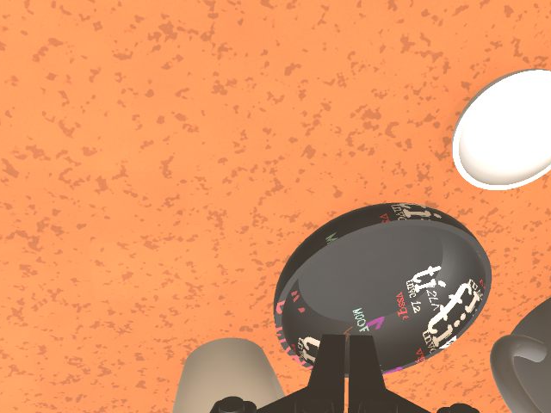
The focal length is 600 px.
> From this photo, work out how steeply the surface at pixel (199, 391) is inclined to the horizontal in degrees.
80
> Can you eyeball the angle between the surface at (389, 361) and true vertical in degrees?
4
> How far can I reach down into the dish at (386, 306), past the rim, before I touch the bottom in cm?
2.1
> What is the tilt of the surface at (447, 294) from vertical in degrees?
38
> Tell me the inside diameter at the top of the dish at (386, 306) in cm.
8.4
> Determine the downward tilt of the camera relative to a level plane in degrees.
52
